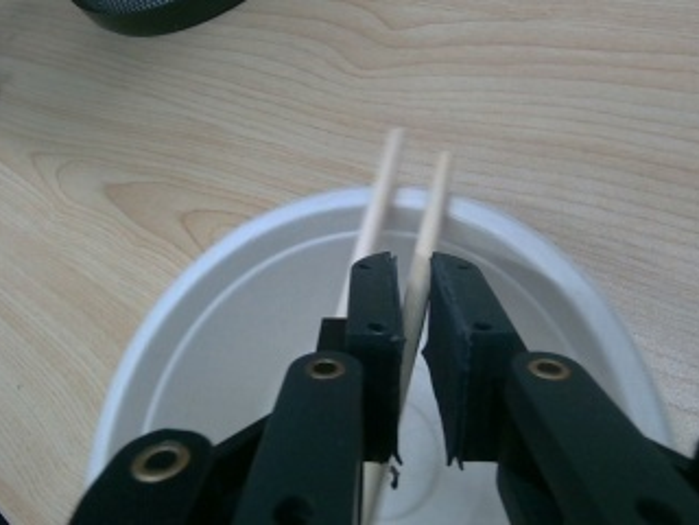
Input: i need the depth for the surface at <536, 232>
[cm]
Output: 15.5 centimetres.
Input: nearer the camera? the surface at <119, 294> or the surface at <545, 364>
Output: The surface at <545, 364>.
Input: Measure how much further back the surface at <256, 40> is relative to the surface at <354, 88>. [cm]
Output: 3.8 centimetres.
